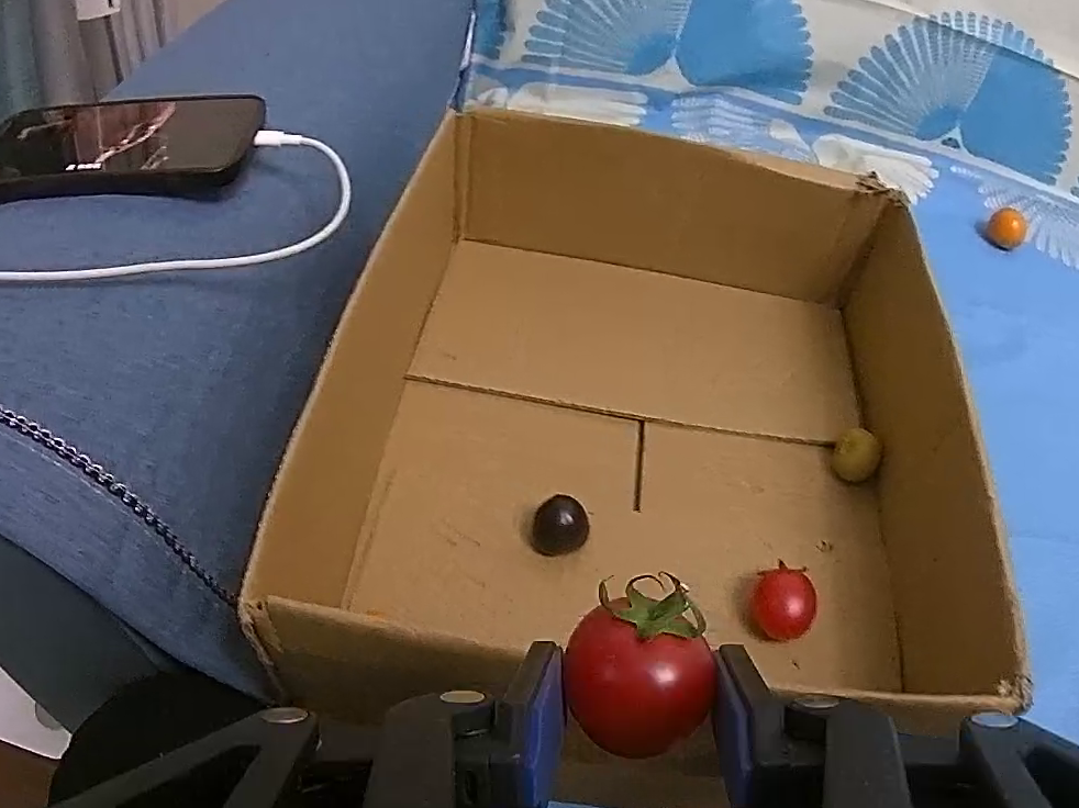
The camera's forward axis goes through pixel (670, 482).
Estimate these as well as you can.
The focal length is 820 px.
Tell me the x, y and z of the phone as seen from the camera, in centimeters, with x forward, y right, z up. (31.4, -25.0, 15.4)
